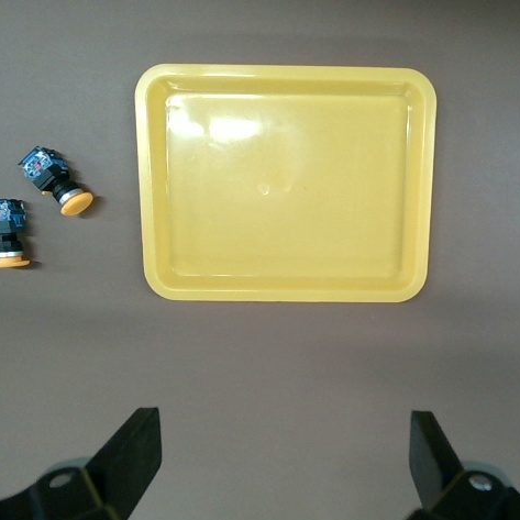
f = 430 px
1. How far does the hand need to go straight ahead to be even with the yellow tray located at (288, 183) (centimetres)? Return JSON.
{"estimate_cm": 36.3}
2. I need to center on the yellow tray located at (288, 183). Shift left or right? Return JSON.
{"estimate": "left"}
